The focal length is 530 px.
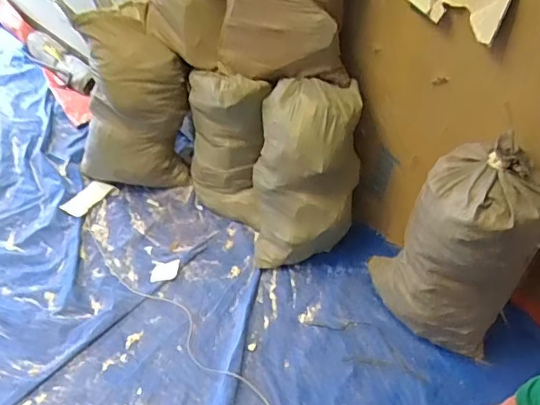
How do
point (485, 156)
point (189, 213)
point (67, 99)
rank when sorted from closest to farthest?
point (485, 156) → point (189, 213) → point (67, 99)

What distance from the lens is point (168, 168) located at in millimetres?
2044

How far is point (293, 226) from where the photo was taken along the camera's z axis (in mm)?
1706

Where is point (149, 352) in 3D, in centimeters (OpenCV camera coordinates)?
(-37.0, 45.9, 164.1)

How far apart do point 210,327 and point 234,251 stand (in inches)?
12.41

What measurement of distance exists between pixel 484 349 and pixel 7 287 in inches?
61.68

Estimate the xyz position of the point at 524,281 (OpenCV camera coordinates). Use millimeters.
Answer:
(778, 242, 1589)

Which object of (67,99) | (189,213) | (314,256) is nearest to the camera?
(314,256)

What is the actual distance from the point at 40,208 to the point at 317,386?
1249 millimetres

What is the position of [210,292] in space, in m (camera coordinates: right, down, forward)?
(-0.199, 0.300, 1.767)

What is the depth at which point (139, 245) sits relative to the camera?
1.909m

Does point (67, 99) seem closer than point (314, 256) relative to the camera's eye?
No

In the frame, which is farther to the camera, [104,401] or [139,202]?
[139,202]

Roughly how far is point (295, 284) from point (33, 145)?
1.335m

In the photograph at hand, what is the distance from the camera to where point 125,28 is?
1875mm

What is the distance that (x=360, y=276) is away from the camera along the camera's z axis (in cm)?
179.0

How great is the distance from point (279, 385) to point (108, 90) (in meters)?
1.148

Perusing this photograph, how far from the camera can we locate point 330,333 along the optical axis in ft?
5.410

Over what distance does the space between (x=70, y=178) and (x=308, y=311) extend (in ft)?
3.669

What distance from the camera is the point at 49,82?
2594 mm

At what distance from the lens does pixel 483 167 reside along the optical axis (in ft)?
4.360

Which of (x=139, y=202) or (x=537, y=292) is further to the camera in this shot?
(x=139, y=202)

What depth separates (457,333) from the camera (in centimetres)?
153.3
